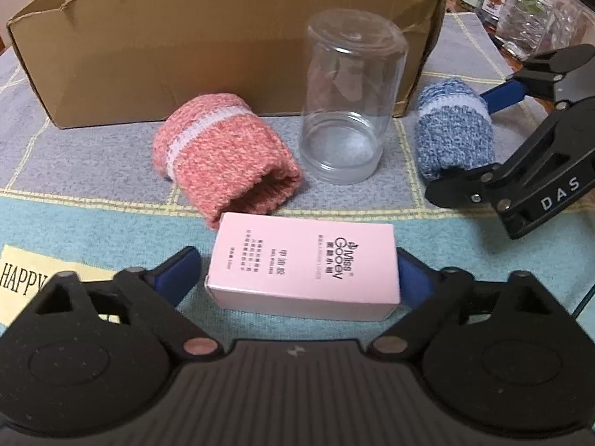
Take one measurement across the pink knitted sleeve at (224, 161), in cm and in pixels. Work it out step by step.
Actual size ≈ 6.0 cm
Edge pixels: (186, 198), (266, 122)
Size in pixels = sqrt((266 - 186)^2 + (198 - 122)^2) = 110 px
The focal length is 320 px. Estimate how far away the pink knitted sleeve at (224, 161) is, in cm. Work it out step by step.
Distance from the camera = focal length * actual size / size in pixels = 320 * 6.0 / 110 = 17.5 cm
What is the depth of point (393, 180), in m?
0.196
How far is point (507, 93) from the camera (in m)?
0.205
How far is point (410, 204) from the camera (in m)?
0.185
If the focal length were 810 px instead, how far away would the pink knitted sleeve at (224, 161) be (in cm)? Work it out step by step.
Distance from the camera = focal length * actual size / size in pixels = 810 * 6.0 / 110 = 44.2 cm
